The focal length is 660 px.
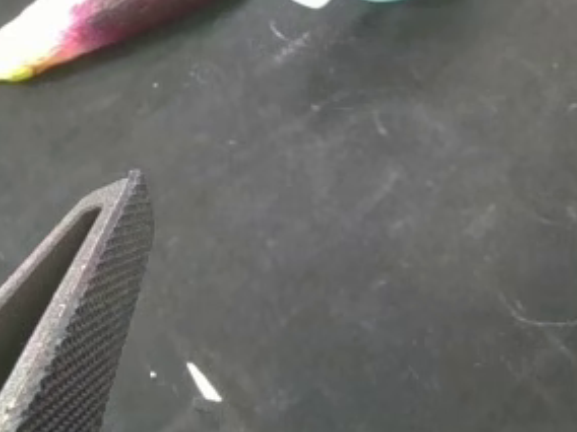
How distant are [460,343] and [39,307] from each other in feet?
0.595

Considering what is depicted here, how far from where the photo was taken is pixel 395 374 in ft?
0.821

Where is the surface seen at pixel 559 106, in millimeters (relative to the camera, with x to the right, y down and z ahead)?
(116, -47, 275)

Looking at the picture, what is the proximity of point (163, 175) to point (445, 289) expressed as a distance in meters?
0.148

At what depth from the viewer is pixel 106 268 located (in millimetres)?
110

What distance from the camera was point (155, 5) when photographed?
13.76 inches

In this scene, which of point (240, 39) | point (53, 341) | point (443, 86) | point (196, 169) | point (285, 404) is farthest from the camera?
point (240, 39)

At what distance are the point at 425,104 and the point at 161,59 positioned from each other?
147 millimetres

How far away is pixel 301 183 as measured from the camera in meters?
0.299

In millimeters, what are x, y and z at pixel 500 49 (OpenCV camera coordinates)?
(97, -76, 295)

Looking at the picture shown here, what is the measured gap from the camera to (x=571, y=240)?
250 mm

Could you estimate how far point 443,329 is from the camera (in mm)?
252

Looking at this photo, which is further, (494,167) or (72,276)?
(494,167)

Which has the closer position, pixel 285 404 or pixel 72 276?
pixel 72 276

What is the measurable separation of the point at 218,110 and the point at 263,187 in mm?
53

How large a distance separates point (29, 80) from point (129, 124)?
0.080 meters

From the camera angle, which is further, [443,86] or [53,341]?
[443,86]

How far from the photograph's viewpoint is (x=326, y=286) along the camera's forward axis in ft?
0.901

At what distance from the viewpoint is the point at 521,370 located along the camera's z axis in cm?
23.7

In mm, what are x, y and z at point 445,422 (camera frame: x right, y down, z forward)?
(58, 76, 237)

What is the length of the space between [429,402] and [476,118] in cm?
12.4

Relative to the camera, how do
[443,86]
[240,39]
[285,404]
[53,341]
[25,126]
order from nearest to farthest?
1. [53,341]
2. [285,404]
3. [443,86]
4. [240,39]
5. [25,126]

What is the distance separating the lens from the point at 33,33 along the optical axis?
362 millimetres
